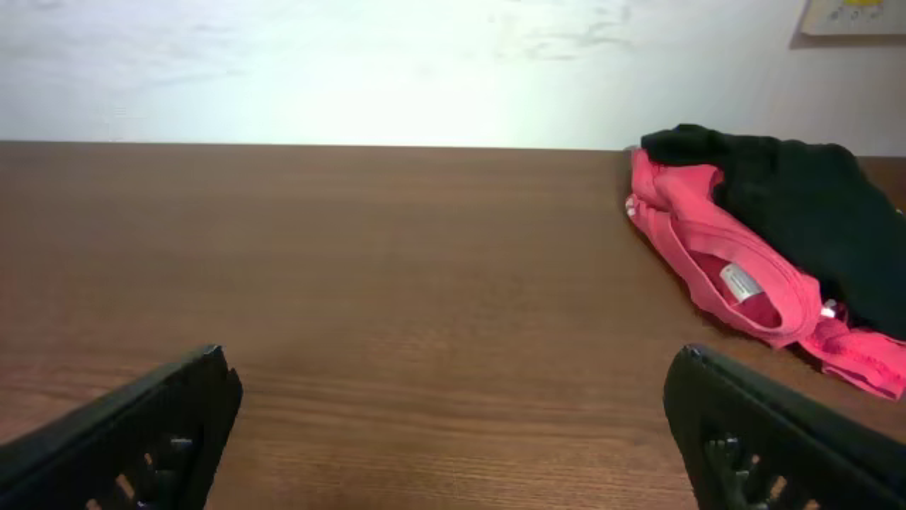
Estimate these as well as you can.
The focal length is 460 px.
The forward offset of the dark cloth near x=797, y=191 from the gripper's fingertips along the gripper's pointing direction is 0.274 meters.
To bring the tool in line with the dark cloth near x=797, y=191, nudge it right.
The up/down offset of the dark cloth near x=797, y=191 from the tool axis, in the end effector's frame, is 0.033 meters down.
